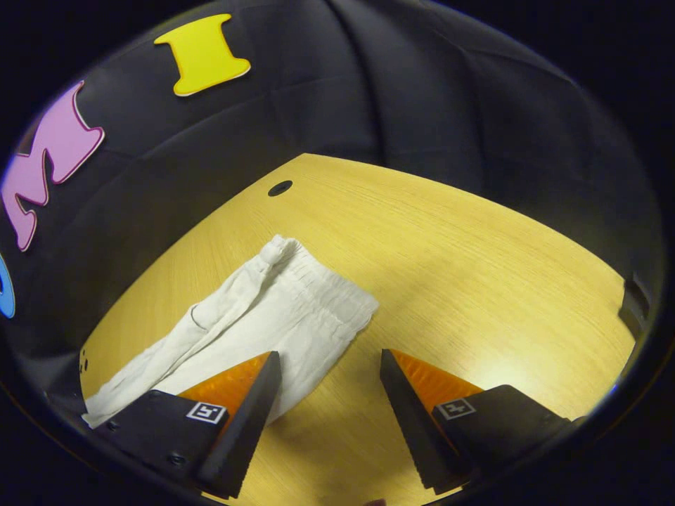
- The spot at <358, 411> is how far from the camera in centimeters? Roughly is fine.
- The depth of the spot at <358, 411> is 13 centimetres.
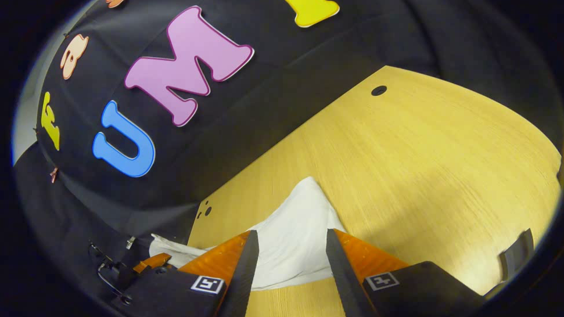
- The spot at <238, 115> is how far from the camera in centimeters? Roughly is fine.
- The depth of the spot at <238, 115> is 60 centimetres.
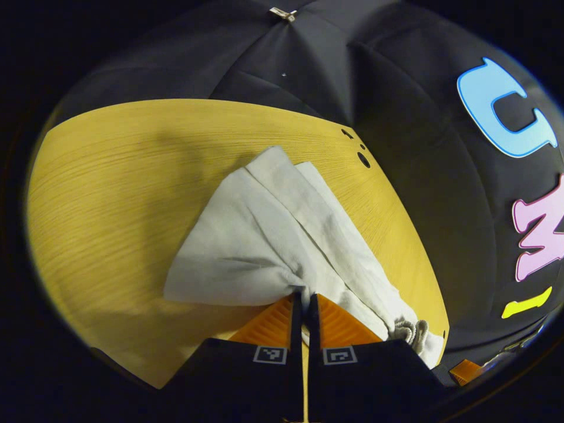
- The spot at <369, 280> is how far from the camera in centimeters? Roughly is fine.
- The depth of the spot at <369, 280> is 18 centimetres.
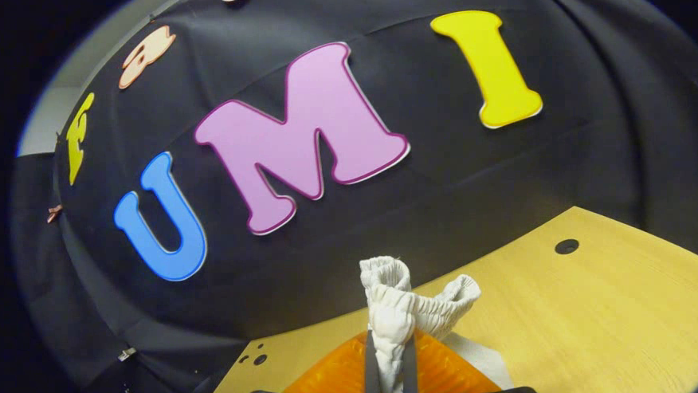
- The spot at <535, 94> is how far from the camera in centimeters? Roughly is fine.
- The depth of the spot at <535, 94> is 41 centimetres.
